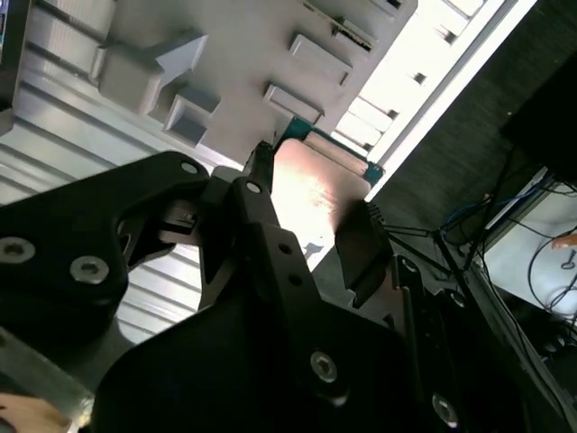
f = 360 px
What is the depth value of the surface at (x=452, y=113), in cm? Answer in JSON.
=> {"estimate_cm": 116}
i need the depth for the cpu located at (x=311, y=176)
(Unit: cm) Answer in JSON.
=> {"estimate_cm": 14}
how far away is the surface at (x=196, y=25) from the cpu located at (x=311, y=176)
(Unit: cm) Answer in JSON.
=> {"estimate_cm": 23}
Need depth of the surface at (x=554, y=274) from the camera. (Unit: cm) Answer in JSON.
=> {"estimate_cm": 136}
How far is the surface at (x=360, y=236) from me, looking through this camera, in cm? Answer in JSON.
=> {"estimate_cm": 14}
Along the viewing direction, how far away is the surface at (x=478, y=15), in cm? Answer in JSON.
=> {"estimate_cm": 30}
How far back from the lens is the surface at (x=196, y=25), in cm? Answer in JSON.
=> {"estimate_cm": 30}
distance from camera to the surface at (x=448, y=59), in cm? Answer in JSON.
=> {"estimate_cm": 32}
